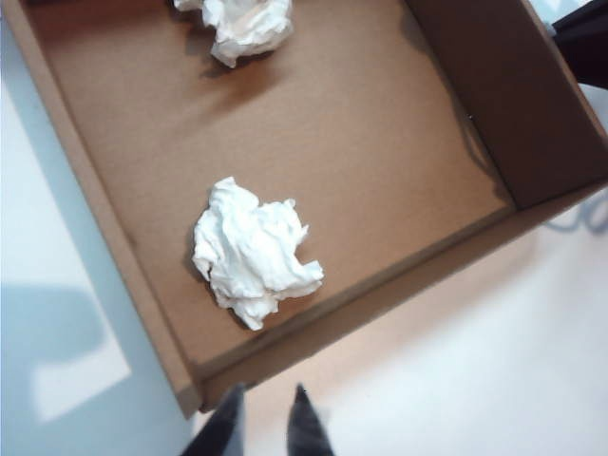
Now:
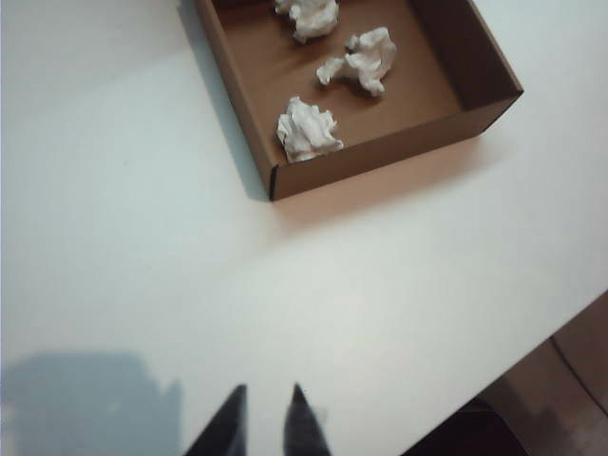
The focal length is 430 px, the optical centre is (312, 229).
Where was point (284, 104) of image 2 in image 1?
[204, 191]
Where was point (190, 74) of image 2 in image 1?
[2, 136]
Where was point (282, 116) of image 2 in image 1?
[202, 220]
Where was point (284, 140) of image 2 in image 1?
[210, 272]
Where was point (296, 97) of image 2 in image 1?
[228, 178]
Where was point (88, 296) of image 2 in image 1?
out of view
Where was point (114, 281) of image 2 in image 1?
out of view
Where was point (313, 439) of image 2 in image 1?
on the gripper
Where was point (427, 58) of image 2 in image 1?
[434, 89]
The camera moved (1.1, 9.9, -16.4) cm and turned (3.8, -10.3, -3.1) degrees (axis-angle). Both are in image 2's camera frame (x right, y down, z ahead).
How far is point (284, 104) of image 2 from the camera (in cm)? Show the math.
Same point in image 1: (204, 191)
Lens distortion: small
With the camera's turn undone = (204, 191) rotated by (-3.8, 10.3, 3.1) degrees = (285, 217)
Parallax in y = 217 - 104 = 113 px
Pixels from centre = 217 - 229 = -12 px
Depth = (focal length × move down - pixels from centre × move ahead) / parallax = (430 × 9.9 - (-12) × (-16.4)) / 113 = (4257 - 196.8) / 113 = 4060.2 / 113 = 35.9 cm
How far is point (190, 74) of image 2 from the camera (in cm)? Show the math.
Same point in image 1: (2, 136)
Lens distortion: small
With the camera's turn undone = (2, 136) rotated by (-3.8, 10.3, 3.1) degrees = (114, 160)
Parallax in y = 160 - 74 = 86 px
Pixels from centre = 160 - 229 = -69 px
Depth = (focal length × move down - pixels from centre × move ahead) / parallax = (430 × 9.9 - (-69) × (-16.4)) / 86 = (4257 - 1131.6) / 86 = 3125.4 / 86 = 36.3 cm
